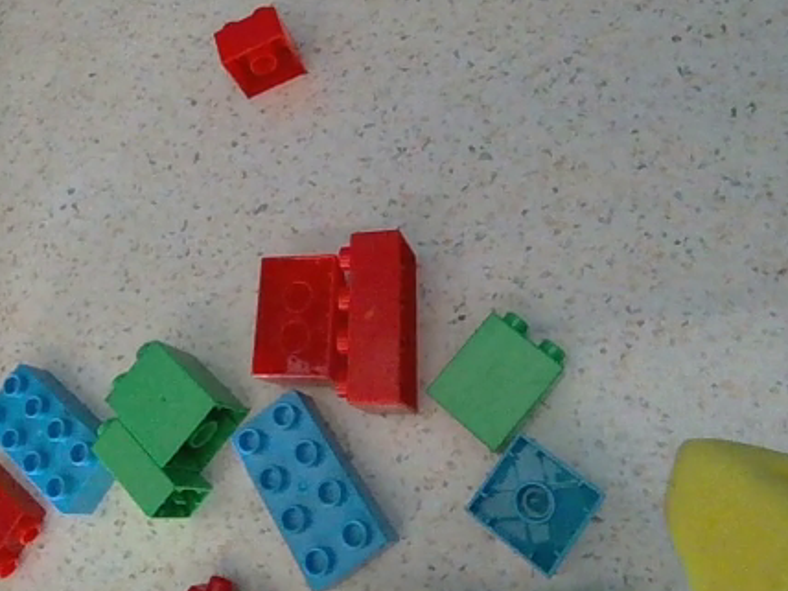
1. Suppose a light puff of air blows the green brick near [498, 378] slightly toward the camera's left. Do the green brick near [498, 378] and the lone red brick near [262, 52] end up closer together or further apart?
closer together
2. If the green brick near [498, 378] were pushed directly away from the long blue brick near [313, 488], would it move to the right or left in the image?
right
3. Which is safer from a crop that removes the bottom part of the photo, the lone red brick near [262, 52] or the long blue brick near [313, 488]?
the lone red brick
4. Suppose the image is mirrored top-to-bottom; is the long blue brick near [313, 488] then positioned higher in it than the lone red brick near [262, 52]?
yes
